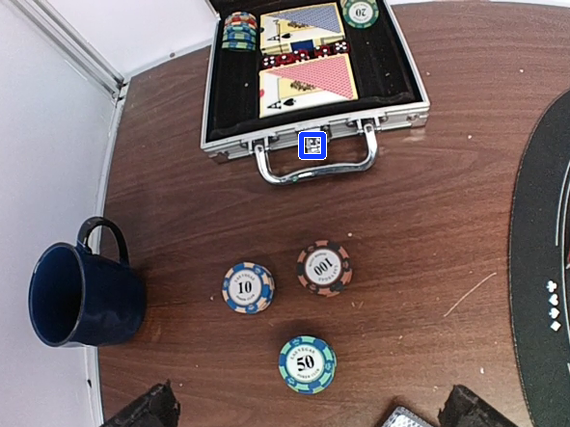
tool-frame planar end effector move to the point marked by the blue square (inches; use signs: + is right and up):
0.1, 2.0
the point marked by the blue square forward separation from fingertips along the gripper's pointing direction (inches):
8.3
